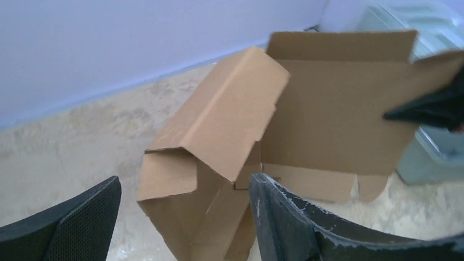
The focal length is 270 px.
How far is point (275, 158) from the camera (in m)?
0.525
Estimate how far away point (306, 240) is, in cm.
8.6
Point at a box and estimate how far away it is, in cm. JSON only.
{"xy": [301, 130], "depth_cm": 44.9}
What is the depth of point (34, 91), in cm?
63.3
